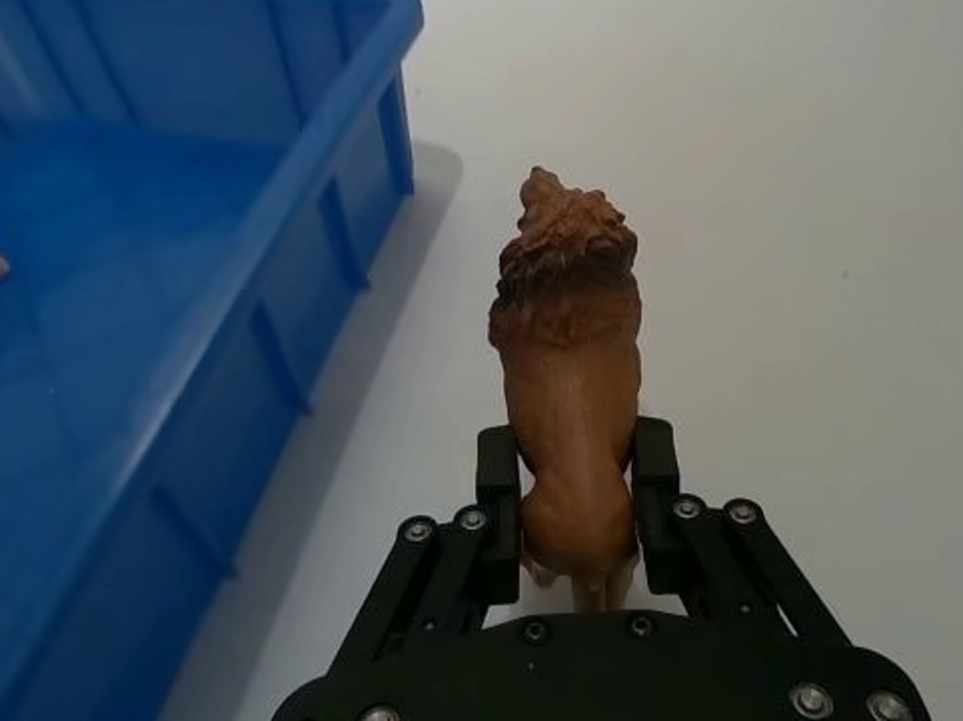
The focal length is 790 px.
Determine the distance from the table seen at <876, 168> to the box seen at <346, 128>. -> Close to 20.4 cm.
Which is farther away in this picture, the box seen at <346, 128> or the brown lion-like doll seen at <566, 348>? -> The more distant is the box.
How wide does the brown lion-like doll seen at <566, 348> measure? -> I'd estimate 2.8 cm.
Along whichever side is longest, how long is the brown lion-like doll seen at <566, 348>? -> That's around 7.8 cm.
I'd like the distance from the camera to the table seen at <876, 168>. -> Approximately 30.3 cm.
